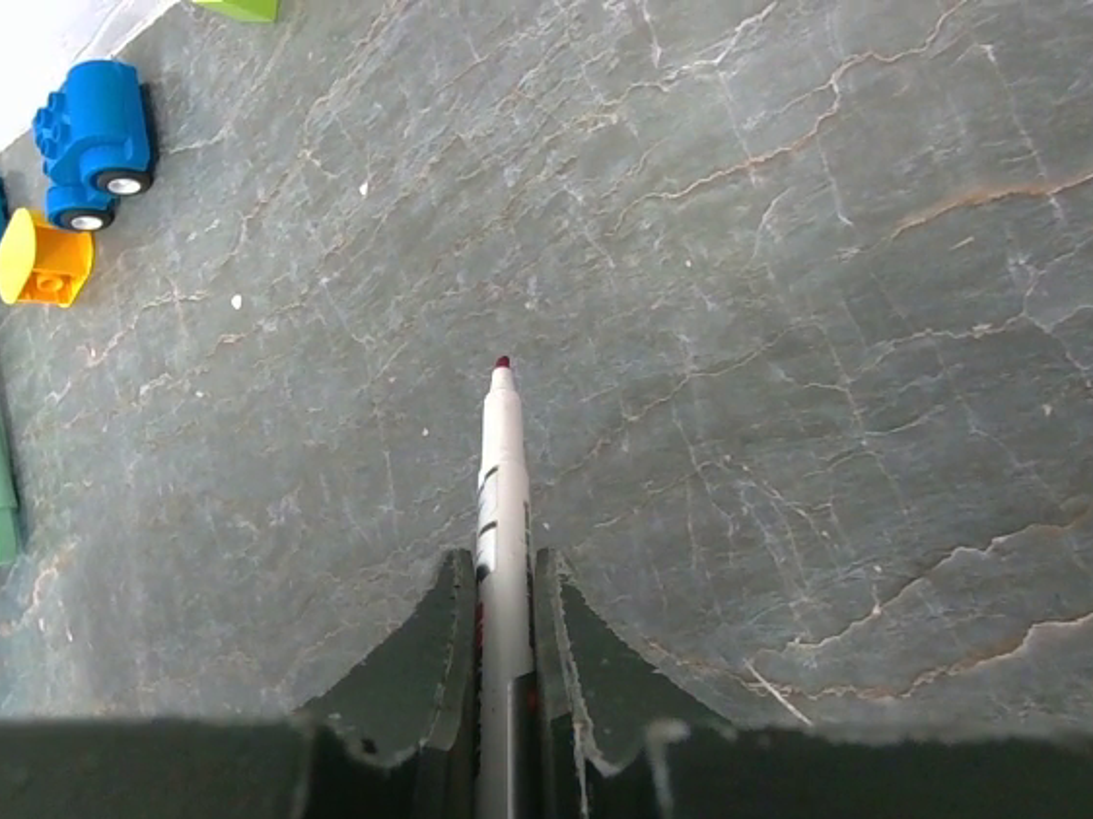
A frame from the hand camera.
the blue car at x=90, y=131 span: 8 cm
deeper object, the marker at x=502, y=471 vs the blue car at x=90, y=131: the blue car
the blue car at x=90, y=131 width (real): 6 cm
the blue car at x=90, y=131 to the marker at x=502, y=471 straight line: 35 cm
